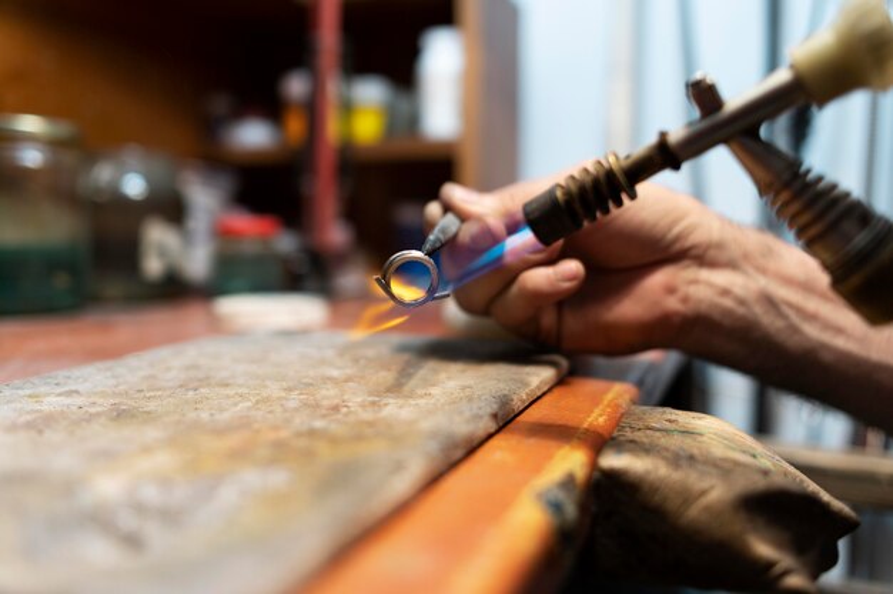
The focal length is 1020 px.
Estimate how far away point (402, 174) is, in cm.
111.5
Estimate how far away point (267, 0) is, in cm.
107.7
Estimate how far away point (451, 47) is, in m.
0.966
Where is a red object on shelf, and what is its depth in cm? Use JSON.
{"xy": [248, 226], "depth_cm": 90.1}
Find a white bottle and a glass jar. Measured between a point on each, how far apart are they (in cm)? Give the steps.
White bottle: pixel (440, 83), depth ≈ 96.6 cm
Glass jar: pixel (136, 224), depth ≈ 85.6 cm
Gap in the image plane ≈ 29.0 cm
Depth gap = 96.6 - 85.6 = 11.0 cm
Straight-line distance = sqrt(gap in the image plane^2 + depth gap^2) = sqrt(29.0^2 + 11.0^2) = 31.0 cm
